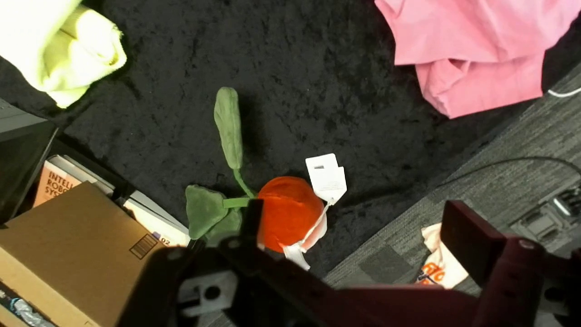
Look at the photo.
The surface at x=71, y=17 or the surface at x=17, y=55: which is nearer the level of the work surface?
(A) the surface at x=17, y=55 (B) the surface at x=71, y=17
(B) the surface at x=71, y=17
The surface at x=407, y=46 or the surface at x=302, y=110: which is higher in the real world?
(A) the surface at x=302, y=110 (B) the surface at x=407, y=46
(B) the surface at x=407, y=46
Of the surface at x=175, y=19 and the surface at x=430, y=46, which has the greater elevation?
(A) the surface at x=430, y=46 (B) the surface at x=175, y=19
(A) the surface at x=430, y=46
